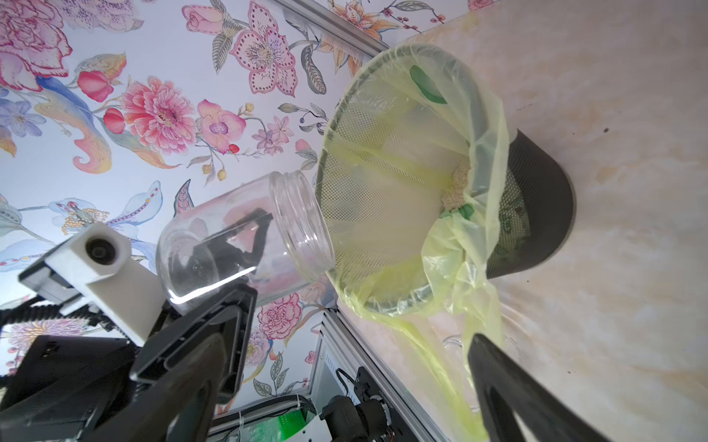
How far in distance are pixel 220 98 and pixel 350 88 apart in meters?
0.385

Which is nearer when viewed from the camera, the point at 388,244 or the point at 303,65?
the point at 388,244

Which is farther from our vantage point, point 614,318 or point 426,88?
point 614,318

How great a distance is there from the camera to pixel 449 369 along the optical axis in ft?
0.736

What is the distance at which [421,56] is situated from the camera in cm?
20.7

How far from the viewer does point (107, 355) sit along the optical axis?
20.0cm

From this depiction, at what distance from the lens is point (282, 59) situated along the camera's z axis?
0.574 meters

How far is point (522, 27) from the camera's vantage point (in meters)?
0.388

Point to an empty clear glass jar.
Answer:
(245, 236)

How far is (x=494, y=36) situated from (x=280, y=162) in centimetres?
49.6

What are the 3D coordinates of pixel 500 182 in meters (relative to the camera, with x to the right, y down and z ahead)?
(0.085, -0.015, 0.135)

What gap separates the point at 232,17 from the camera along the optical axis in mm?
509

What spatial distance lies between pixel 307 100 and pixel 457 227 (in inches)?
22.49

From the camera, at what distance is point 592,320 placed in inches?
11.62

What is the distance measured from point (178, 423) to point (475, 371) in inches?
4.07

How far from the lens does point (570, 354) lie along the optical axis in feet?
1.012

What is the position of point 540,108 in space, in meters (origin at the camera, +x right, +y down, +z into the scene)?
(0.283, -0.140, 0.359)

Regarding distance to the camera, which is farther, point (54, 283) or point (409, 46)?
point (409, 46)
